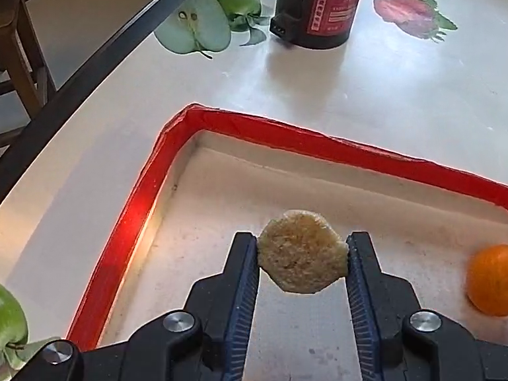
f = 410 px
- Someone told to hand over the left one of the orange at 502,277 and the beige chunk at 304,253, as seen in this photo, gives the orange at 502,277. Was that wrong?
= yes
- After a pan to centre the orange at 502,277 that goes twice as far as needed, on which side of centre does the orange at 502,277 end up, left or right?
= left
